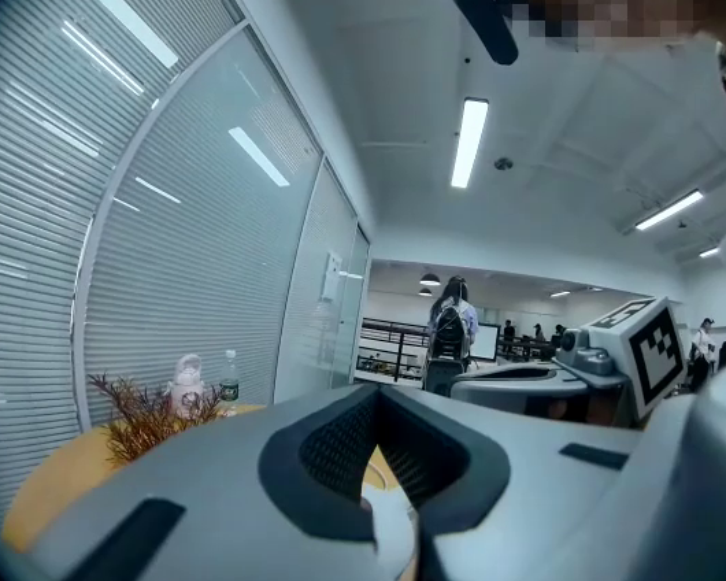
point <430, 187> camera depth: 332.1 centimeters
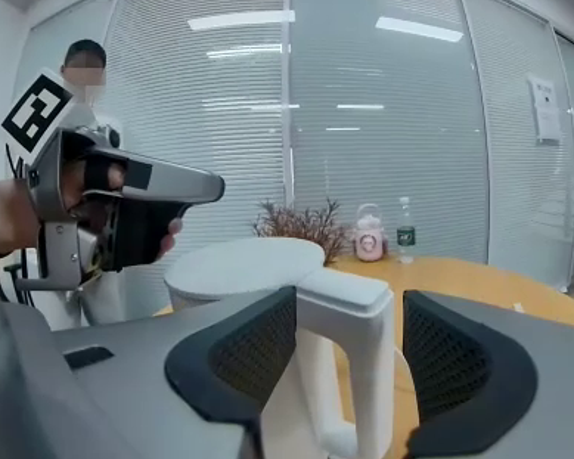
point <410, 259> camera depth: 68.8 centimeters
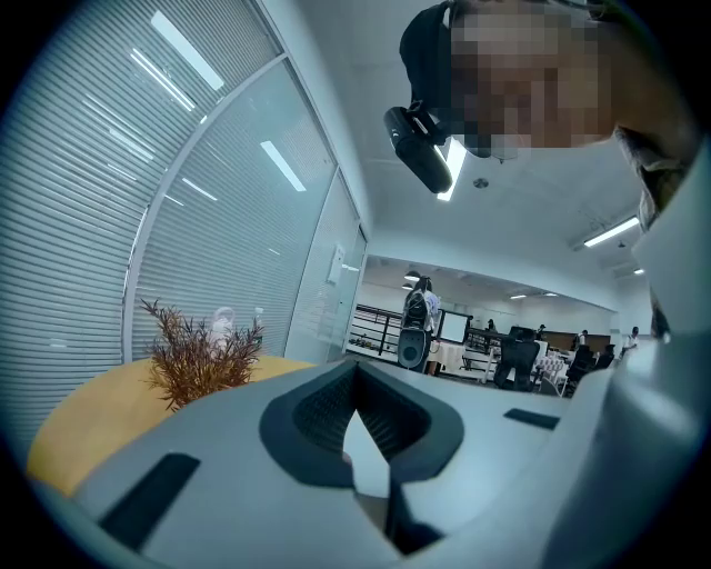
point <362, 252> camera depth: 316.2 centimeters
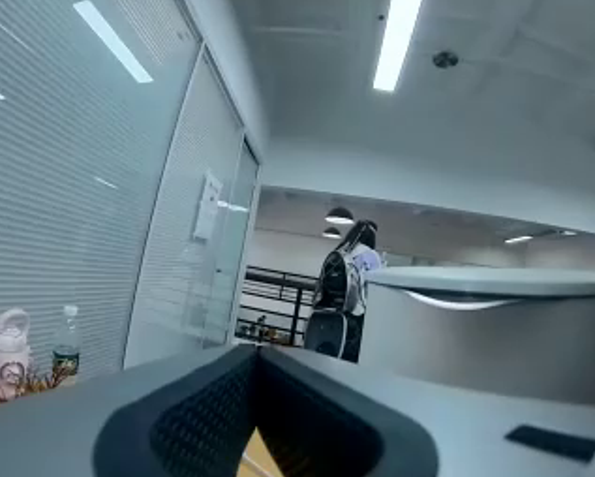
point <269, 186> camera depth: 348.2 centimeters
